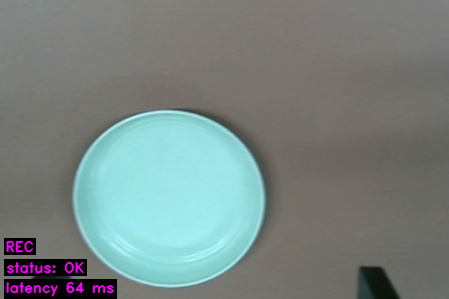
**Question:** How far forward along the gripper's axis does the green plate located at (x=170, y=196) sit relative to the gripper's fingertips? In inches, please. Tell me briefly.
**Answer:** It's 14in.

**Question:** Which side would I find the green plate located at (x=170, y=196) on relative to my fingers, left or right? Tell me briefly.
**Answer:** Easy: left.

